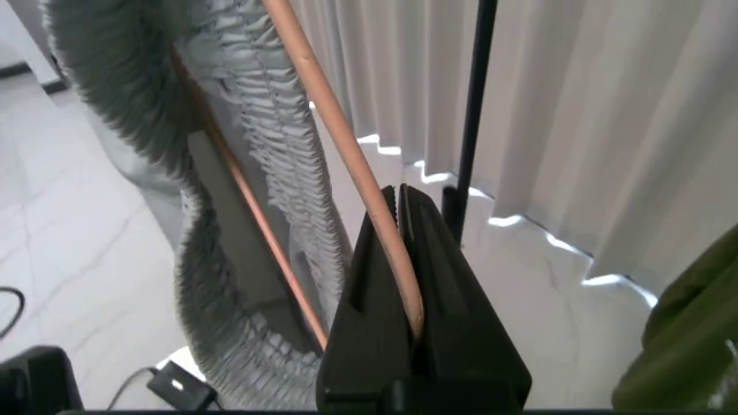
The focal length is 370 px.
Relative to the point at x=149, y=341, the point at x=46, y=202 is further back by 0.6 meters.
In camera coordinates, the point at x=546, y=104 has a depth of 1.1 meters.
Of the point at x=55, y=376 and the point at x=467, y=24, the one farther from the camera is the point at x=467, y=24.
